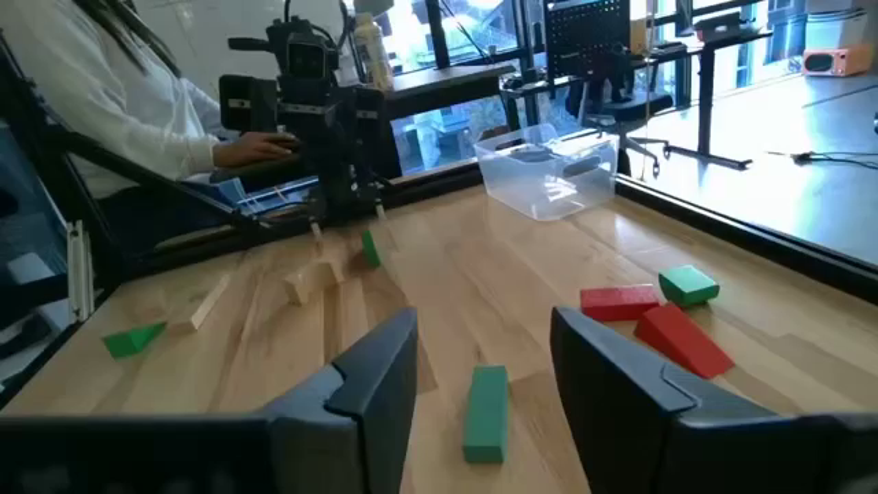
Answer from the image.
For someone facing the camera, would it be right to tell them the green block at <486, 412> is on their right compared to the green cube at <126, 343>?

no

Would swinging the camera right bring the green cube at <126, 343> closer to the middle of the image?

no

To wedge a folded napkin into the gap between the green block at <486, 412> and the red block at <666, 330>, which side of the green block at <486, 412> should it go against, from the camera's view: left or right?

right

If the camera faces along -z, as in OpenGL, which would have the smaller z coordinate, the green cube at <126, 343> or the red block at <666, 330>?

the green cube

Suppose scene points in front of the lens get negative z values. Which object's z is the minimum of the two, the green cube at <126, 343> or the red block at <666, 330>?

the green cube

With y growing downward, would a filter keeping objects whose y is smaller than the y of the green block at <486, 412> keep the red block at <666, 330>?

yes

